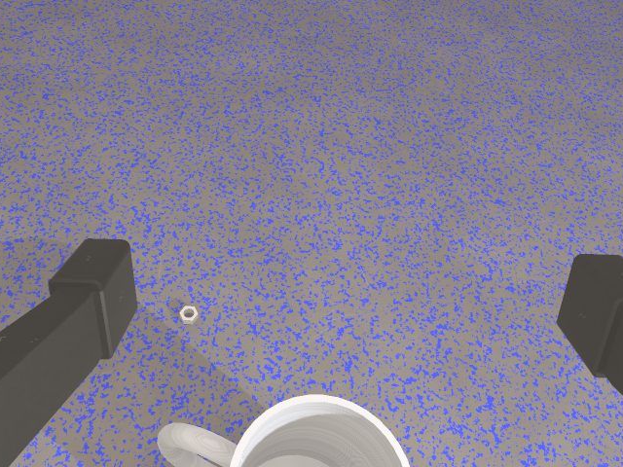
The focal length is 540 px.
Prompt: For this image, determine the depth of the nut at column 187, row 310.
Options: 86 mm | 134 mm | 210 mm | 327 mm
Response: 327 mm

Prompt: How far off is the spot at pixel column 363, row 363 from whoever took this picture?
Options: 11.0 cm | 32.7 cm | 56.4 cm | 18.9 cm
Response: 32.7 cm

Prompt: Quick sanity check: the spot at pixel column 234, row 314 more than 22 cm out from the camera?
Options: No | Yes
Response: Yes

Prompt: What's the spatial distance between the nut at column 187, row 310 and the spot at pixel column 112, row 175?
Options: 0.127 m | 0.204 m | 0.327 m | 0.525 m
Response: 0.127 m

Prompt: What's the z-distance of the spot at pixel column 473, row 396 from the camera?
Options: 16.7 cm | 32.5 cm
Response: 32.5 cm

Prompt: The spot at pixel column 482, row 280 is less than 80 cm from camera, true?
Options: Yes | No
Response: Yes

